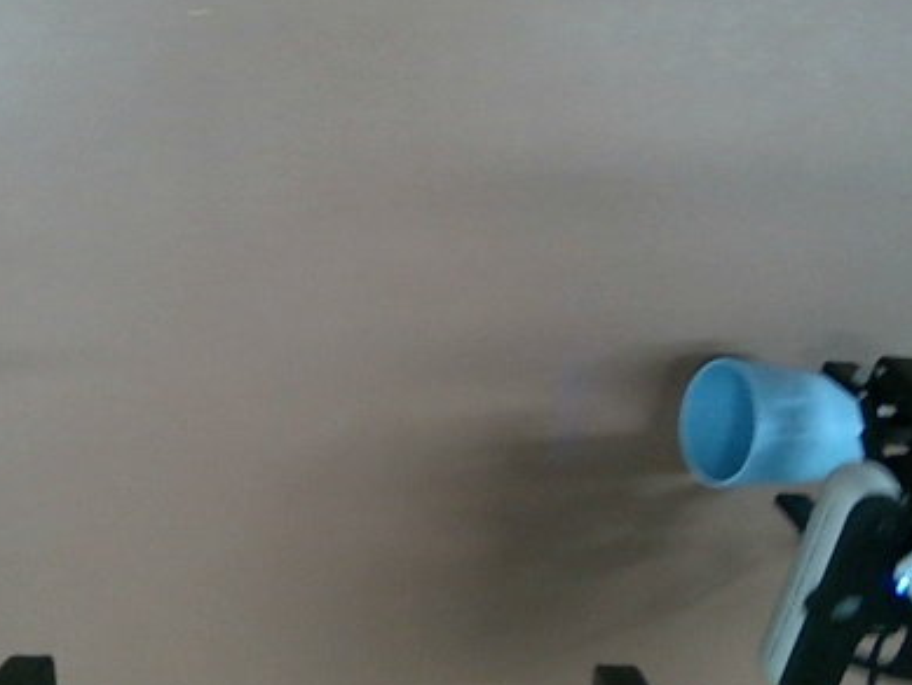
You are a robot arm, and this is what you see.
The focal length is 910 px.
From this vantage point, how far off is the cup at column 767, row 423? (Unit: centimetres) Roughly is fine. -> It's 52 centimetres away.
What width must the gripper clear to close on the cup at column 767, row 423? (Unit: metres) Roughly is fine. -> I'd estimate 0.07 metres.
